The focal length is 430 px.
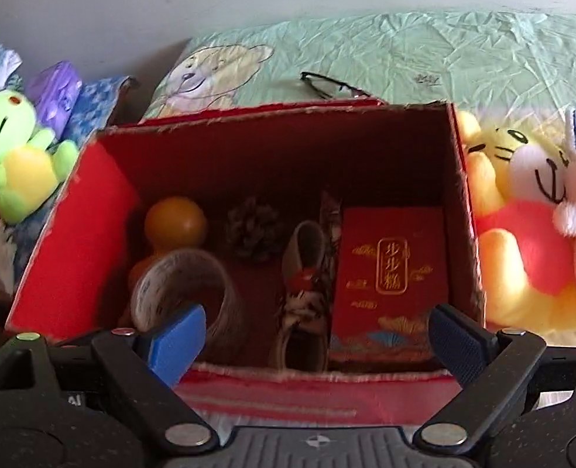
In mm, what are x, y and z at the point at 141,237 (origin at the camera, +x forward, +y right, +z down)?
(399, -139, 4)

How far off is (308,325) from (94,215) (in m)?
0.193

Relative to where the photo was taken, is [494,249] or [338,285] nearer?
[494,249]

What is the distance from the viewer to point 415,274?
0.292 metres

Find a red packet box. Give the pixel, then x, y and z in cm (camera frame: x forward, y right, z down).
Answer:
[390,284], at (29.3, 7.0, 3.5)

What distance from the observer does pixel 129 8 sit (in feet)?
2.035

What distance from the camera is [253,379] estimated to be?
7.59 inches

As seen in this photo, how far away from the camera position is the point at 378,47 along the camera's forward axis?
0.525 metres

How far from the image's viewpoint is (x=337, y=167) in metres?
0.325

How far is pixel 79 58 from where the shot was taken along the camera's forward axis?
71.2 cm

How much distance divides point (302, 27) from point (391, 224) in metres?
0.407

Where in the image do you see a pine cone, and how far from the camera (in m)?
(254, 229), 0.350 m

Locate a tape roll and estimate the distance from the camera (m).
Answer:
(182,290), 0.346 m

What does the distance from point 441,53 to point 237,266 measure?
1.211ft

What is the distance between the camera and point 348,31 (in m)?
0.562

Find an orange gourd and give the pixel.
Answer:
(175, 220)

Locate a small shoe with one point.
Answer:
(305, 282)

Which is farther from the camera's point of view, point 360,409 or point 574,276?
point 574,276

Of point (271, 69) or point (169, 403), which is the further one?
point (271, 69)

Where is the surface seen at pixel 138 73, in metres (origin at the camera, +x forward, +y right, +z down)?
(0.729, -0.278, -0.288)

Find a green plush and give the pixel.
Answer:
(4, 155)

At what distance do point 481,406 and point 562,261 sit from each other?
239mm

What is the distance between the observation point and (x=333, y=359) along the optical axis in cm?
27.1
